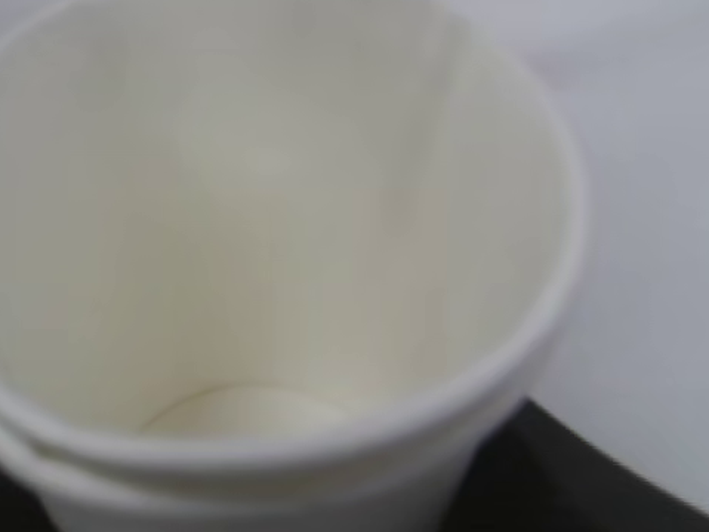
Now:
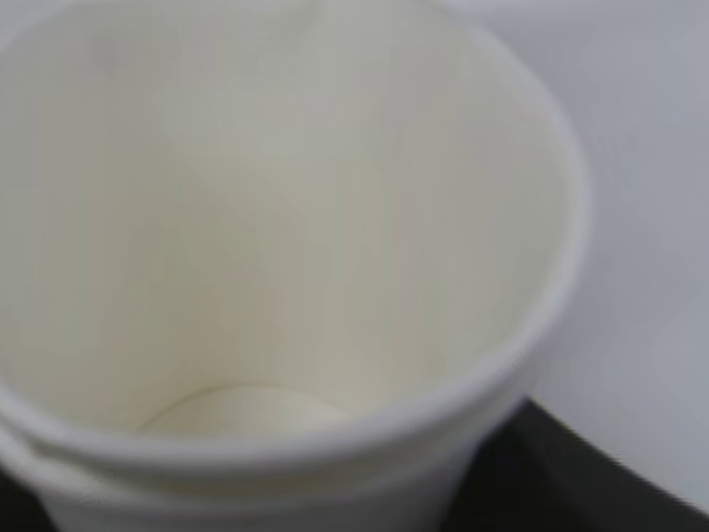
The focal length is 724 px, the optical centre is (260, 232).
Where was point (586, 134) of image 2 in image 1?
[607, 162]
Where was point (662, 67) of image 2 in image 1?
[683, 99]
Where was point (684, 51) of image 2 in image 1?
[706, 83]
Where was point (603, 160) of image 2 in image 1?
[623, 189]
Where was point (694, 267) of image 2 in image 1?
out of view
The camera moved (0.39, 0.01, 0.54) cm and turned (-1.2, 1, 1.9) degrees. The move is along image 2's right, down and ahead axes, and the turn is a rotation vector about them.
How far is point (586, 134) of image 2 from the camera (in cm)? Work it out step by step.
In image 1: (607, 162)
Lens distortion: small
With the camera's turn undone = (607, 162) rotated by (1.2, -1, -1.9) degrees = (590, 136)
Disparity in x = 590 - 586 = 4 px, too small to triangulate
Depth ≈ 28.8 cm
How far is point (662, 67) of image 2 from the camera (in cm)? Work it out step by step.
In image 1: (683, 99)
Lens distortion: small
With the camera's turn undone = (683, 99) rotated by (1.2, -1, -1.9) degrees = (663, 71)
Disparity in y = 71 - 67 = 4 px, too small to triangulate
Depth ≈ 31.6 cm
